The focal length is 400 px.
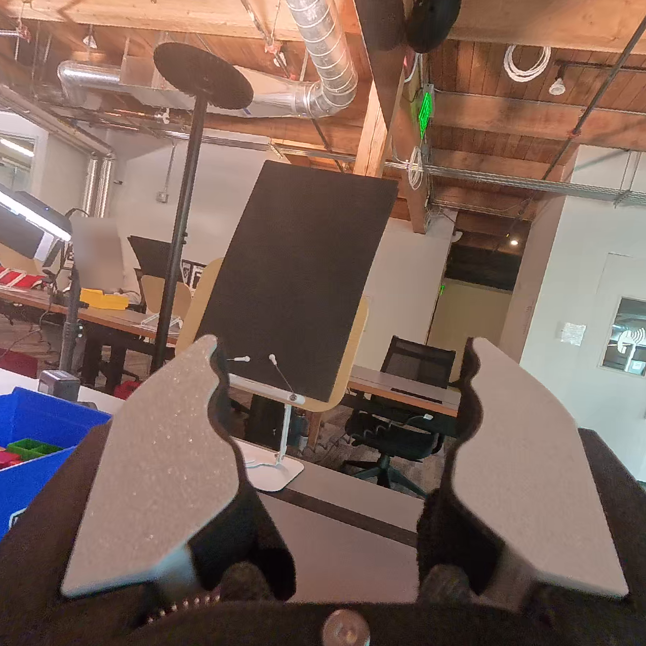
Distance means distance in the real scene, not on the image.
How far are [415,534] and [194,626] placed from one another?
66.0cm

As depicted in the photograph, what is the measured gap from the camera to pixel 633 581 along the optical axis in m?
0.054

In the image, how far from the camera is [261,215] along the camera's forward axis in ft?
2.692

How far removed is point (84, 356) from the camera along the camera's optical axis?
274.6 centimetres

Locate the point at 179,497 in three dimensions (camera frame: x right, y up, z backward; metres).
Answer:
(-0.026, -0.032, -0.071)

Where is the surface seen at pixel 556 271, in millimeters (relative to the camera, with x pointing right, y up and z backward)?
(2625, 545, -4396)

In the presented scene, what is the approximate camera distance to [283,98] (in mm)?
3589

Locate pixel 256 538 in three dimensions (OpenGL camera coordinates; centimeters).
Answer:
(-7.0, -23.1, -40.6)

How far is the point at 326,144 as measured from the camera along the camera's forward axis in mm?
4967

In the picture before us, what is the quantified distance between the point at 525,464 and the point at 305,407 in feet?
2.041

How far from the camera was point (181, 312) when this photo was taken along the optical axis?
7.986 feet

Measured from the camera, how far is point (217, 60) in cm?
170.8

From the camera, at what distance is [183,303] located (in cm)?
240.5

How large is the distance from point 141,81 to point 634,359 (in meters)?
5.644

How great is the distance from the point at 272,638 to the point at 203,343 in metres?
0.086

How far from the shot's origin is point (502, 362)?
0.353 ft
